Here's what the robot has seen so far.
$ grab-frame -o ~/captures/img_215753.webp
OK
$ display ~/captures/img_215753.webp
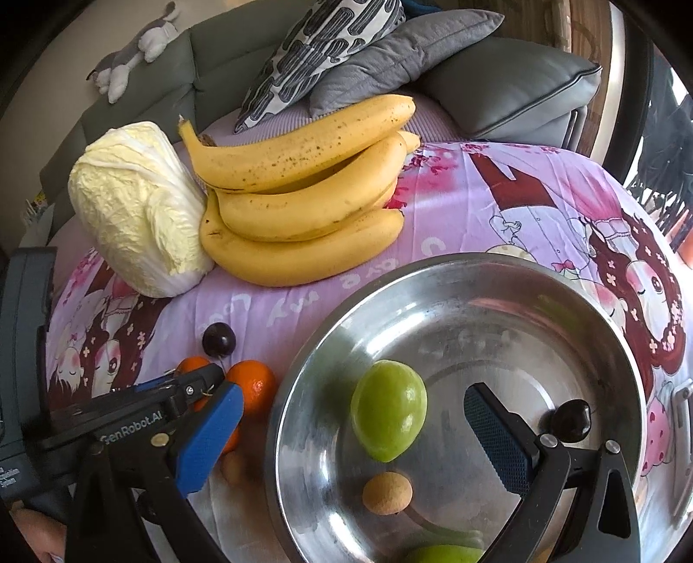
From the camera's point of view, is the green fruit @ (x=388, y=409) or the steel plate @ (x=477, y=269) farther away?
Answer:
the steel plate
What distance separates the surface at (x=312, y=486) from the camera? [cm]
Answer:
roughly 12.3 cm
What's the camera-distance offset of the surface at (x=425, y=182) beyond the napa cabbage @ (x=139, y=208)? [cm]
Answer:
roughly 12.4 cm
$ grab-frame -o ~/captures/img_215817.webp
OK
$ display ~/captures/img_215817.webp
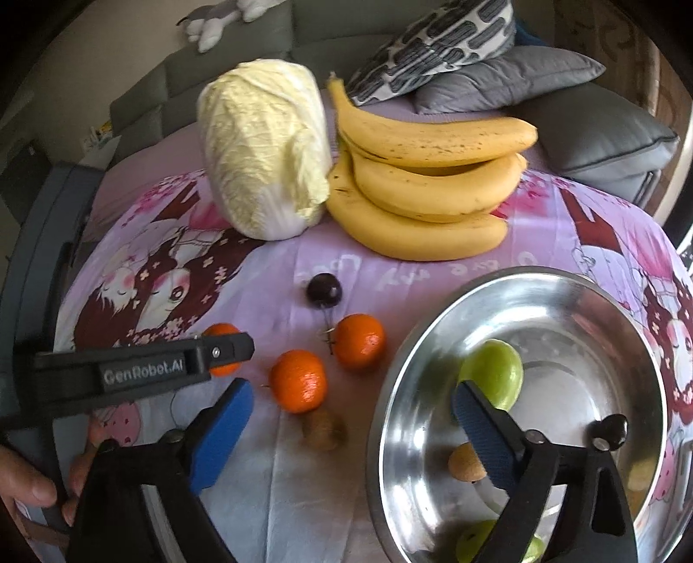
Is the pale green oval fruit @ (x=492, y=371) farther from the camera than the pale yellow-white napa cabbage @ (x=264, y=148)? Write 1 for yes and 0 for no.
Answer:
0
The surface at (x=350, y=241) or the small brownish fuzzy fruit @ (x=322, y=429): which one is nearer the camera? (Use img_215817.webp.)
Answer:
the small brownish fuzzy fruit @ (x=322, y=429)
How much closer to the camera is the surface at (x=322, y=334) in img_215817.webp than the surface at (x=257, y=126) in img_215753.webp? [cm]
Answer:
21.8 cm
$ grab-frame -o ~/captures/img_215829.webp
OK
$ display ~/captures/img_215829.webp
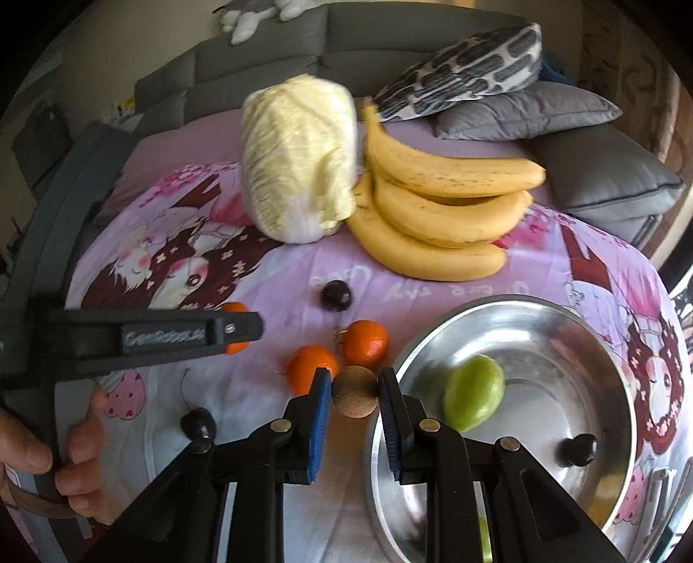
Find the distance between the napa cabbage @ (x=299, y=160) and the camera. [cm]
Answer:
roughly 17.5 cm
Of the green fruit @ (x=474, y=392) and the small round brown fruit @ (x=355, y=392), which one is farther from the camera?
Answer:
the green fruit
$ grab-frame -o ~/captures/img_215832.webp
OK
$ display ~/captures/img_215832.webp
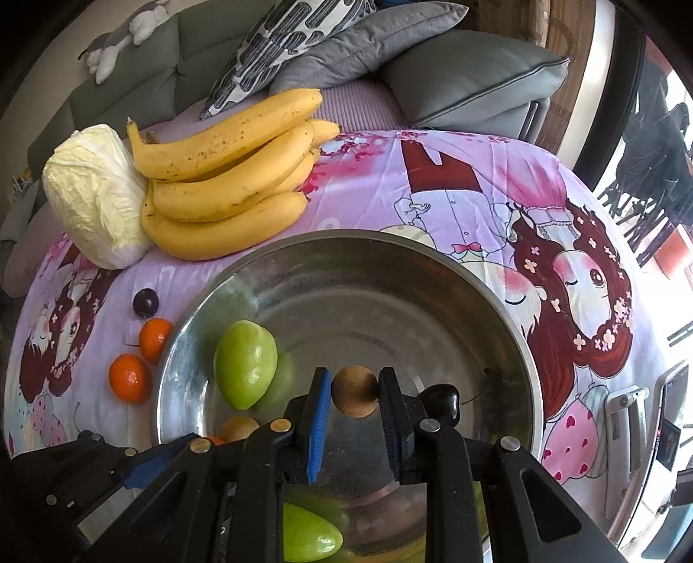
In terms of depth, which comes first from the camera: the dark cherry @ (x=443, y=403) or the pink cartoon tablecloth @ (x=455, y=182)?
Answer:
the dark cherry
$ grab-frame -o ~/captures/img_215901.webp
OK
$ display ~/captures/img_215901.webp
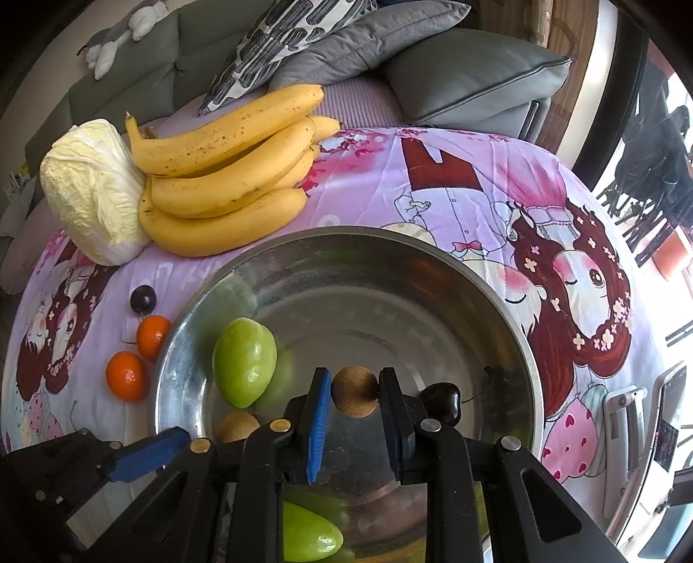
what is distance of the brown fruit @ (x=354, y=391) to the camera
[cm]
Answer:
roughly 12.1 cm
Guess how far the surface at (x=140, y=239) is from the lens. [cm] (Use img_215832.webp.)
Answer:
roughly 21.0 cm
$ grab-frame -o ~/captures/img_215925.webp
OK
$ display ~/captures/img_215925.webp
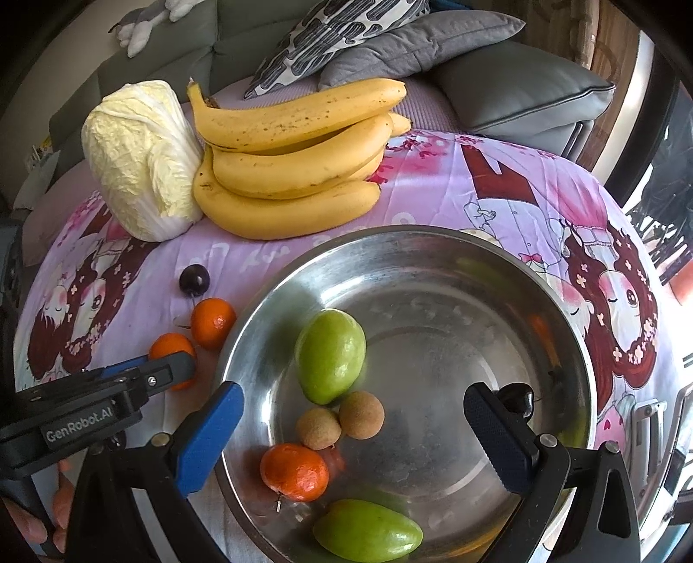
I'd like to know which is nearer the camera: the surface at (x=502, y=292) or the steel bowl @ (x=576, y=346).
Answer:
the steel bowl @ (x=576, y=346)
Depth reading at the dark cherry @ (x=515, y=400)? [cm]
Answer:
roughly 12.9 cm
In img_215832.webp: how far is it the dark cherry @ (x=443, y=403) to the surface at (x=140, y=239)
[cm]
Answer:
roughly 31.0 cm
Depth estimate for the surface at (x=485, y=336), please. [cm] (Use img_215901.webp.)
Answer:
roughly 15.0 cm
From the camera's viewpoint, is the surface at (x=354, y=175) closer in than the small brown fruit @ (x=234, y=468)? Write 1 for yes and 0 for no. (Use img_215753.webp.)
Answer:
0
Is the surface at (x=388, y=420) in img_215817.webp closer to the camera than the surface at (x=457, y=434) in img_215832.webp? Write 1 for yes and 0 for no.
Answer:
0
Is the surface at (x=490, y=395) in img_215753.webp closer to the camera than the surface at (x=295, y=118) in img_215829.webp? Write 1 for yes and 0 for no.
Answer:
1
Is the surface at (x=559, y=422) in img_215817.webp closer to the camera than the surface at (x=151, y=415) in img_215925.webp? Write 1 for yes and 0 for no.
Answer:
1
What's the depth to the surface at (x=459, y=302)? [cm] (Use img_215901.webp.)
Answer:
roughly 16.0 cm
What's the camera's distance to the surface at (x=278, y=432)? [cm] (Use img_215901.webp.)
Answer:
roughly 7.6 cm
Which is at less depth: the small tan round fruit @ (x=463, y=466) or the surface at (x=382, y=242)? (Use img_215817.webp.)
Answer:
the small tan round fruit @ (x=463, y=466)
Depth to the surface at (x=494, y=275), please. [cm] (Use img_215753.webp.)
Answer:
roughly 15.4 cm
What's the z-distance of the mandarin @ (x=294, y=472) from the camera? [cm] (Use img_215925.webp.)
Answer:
roughly 11.2 cm
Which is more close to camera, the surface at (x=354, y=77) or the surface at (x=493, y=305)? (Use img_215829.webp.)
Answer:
the surface at (x=493, y=305)
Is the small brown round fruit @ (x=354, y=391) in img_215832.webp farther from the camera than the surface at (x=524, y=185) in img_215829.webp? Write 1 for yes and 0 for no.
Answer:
0
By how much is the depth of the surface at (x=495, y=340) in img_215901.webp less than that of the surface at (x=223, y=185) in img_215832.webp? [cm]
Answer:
3.9 cm
